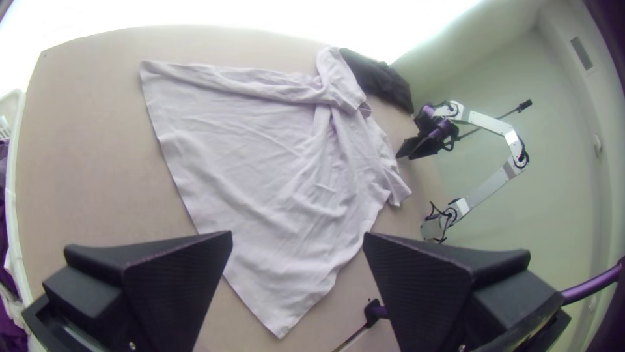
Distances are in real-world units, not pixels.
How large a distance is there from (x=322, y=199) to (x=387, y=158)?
0.924 feet

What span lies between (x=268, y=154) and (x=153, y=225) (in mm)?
228

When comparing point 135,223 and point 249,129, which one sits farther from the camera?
point 249,129

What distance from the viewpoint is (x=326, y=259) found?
38.8 cm

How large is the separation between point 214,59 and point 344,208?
0.412 metres

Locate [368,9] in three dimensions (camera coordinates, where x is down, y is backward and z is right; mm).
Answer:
(-659, -650, 276)

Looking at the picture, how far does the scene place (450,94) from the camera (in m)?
1.505

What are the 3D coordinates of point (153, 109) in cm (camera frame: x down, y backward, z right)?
(-11.8, -30.4, -23.7)

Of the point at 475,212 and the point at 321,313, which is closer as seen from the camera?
the point at 321,313

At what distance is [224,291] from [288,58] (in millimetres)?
530

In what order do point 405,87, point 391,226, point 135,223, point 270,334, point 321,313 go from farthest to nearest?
point 405,87
point 391,226
point 321,313
point 270,334
point 135,223

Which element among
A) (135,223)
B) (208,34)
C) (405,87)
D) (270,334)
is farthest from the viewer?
(405,87)

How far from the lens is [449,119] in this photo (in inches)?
19.71

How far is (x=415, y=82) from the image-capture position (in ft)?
4.630

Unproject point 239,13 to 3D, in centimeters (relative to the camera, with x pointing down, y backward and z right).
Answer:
(-49.2, -51.3, -16.9)

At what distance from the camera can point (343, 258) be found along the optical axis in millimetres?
404

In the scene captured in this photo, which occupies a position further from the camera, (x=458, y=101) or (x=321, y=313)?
(x=458, y=101)

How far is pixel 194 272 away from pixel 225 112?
13.92 inches

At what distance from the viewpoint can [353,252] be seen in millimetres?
420

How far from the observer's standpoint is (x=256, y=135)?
39.5 centimetres

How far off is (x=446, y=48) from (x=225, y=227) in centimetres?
155.6

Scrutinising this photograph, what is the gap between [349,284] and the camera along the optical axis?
0.395 meters

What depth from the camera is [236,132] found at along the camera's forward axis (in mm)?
374
